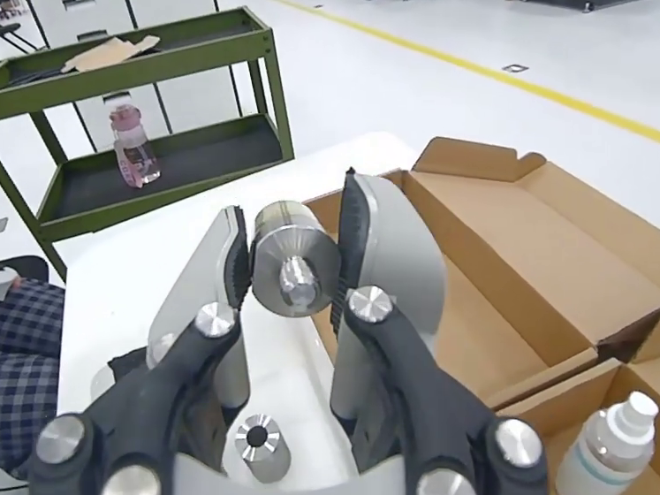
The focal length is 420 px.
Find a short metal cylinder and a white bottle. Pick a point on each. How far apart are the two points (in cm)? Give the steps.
Short metal cylinder: at (292, 250), depth ≈ 11.7 cm
White bottle: at (610, 451), depth ≈ 24.1 cm
Offset across the image ≈ 23.4 cm
Depth offset = 24.1 - 11.7 = 12.4 cm
Distance = √(offset across the image² + depth offset²) = √(23.4² + 12.4²) = 26.5 cm
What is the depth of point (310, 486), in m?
0.350
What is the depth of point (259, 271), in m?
0.116
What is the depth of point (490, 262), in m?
0.440
